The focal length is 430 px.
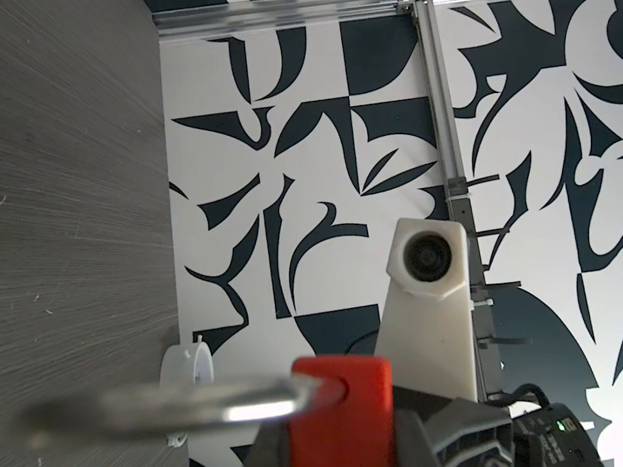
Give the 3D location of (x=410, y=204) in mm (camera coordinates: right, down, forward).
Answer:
(165, -47, 697)

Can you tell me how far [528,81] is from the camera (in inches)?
27.53

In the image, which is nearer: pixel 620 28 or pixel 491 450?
pixel 491 450

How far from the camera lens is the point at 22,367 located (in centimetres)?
32.3

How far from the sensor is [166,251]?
24.17 inches

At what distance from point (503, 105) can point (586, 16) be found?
221 millimetres

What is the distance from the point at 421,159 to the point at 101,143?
1.551 ft

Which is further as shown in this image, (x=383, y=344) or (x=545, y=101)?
(x=545, y=101)

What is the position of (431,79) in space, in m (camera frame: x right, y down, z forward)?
(0.201, -0.240, 0.685)

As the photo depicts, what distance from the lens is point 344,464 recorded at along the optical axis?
0.083 meters

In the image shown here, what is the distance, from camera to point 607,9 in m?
0.702

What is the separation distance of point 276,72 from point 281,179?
0.580 ft

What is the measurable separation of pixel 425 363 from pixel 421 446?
0.394 ft

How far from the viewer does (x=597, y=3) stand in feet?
2.307

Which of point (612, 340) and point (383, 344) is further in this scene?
point (612, 340)

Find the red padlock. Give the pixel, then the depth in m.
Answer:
(337, 466), 0.083 m

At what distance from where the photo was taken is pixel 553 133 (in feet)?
2.266

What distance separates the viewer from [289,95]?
72.0 cm
